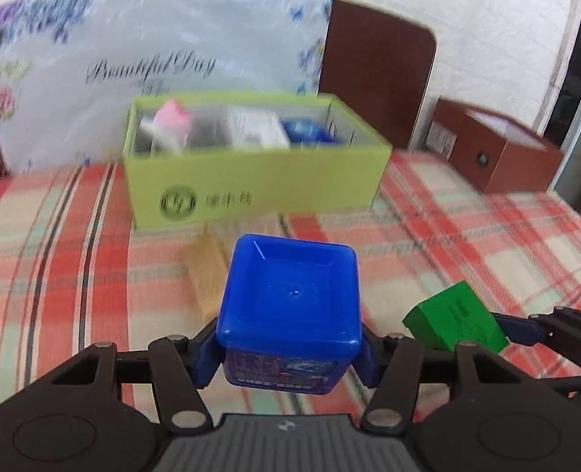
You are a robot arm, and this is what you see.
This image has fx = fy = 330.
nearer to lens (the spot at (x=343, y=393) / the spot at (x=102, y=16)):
The spot at (x=343, y=393).
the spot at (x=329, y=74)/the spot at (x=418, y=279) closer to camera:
The spot at (x=418, y=279).
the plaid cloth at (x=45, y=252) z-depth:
10.6in.
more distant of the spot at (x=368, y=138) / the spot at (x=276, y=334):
The spot at (x=368, y=138).
